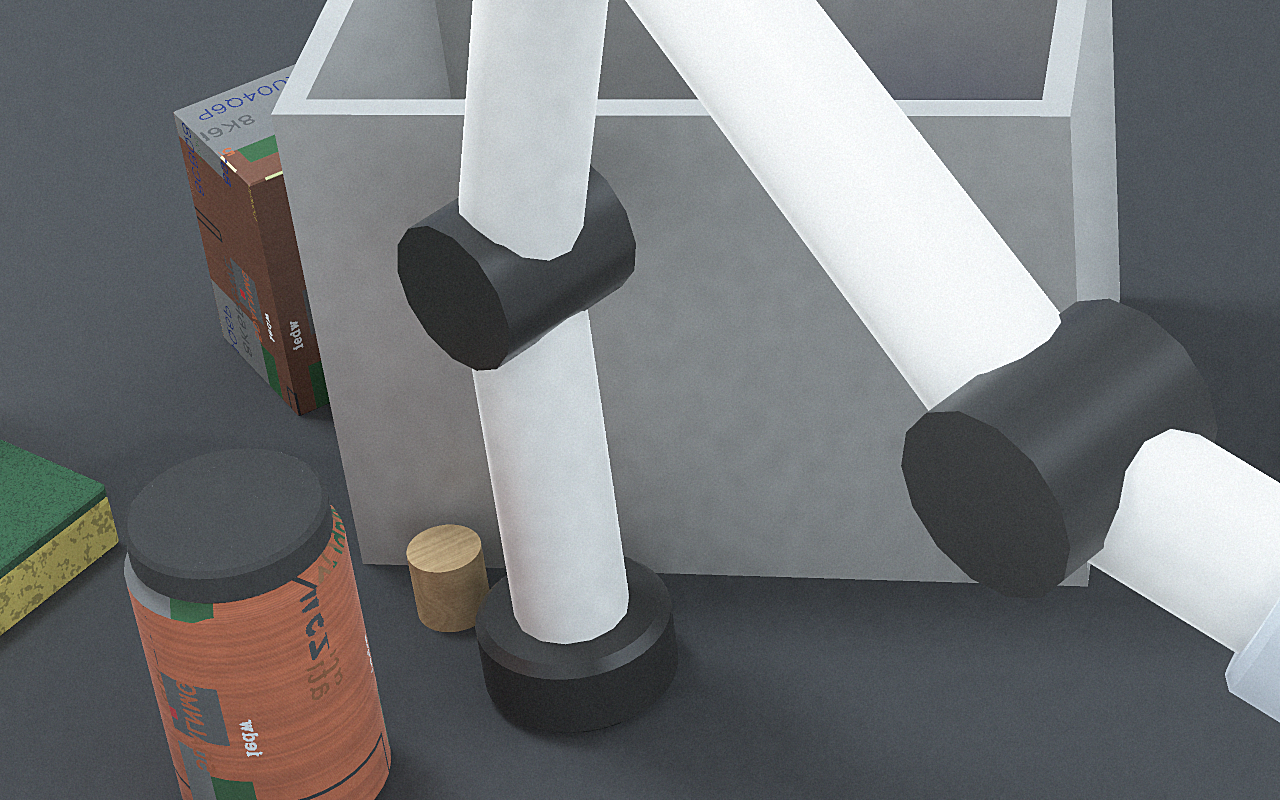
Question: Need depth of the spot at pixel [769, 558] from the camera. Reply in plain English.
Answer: 1.34 m.

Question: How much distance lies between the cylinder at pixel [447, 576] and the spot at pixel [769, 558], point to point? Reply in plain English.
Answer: Around 0.13 m, point to point.

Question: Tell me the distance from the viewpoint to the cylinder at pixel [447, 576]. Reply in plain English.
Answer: About 1.32 m from the camera.

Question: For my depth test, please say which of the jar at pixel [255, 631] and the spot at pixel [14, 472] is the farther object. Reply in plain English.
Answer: The farther one is the spot at pixel [14, 472].

